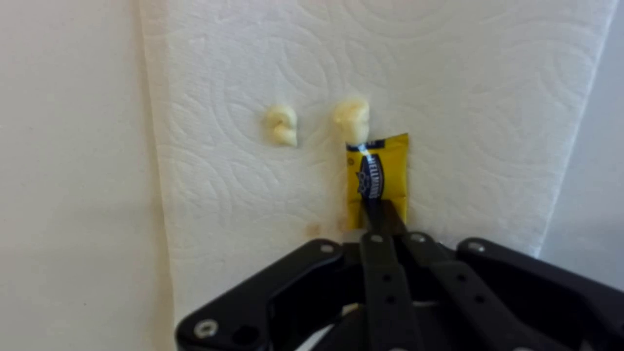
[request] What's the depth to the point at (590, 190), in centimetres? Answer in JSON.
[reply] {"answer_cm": 16.6}
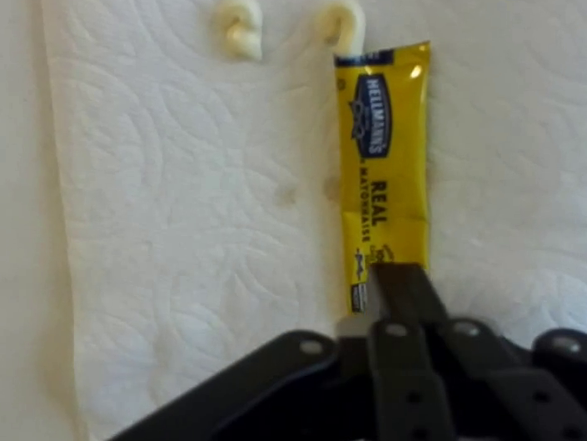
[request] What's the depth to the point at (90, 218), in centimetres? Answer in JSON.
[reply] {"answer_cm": 20.6}
